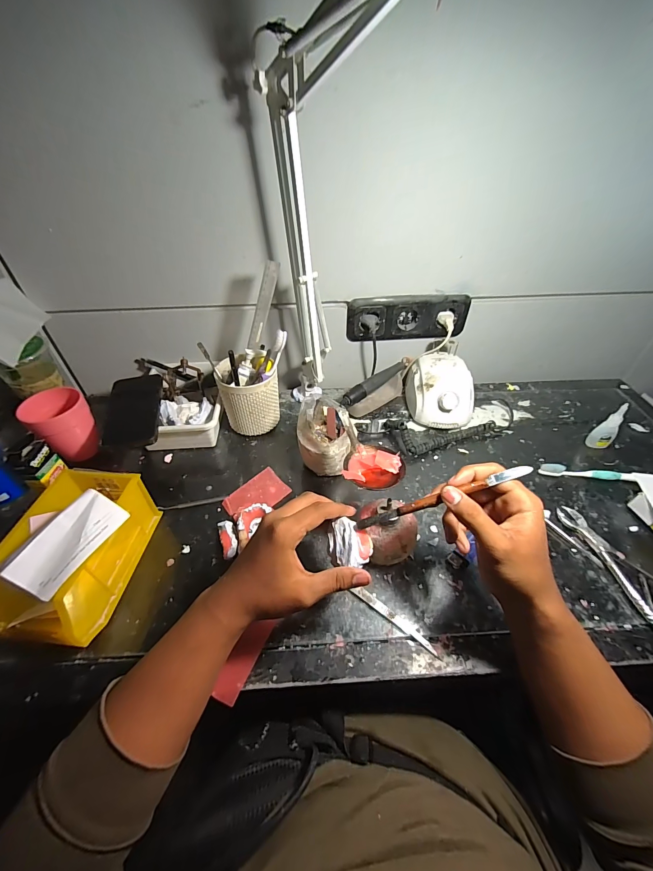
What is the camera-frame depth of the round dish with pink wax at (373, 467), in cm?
40.6
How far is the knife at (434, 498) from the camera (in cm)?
33.2
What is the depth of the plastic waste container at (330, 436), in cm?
50.7
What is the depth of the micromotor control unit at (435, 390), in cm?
61.5
